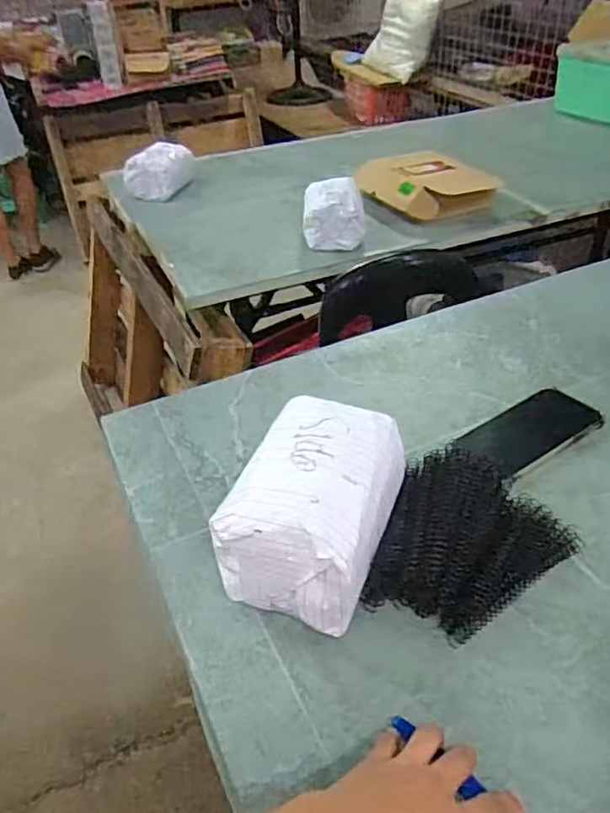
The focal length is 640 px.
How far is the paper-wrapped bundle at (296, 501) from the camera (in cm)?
55.7
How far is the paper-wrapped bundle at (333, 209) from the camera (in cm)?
141.8
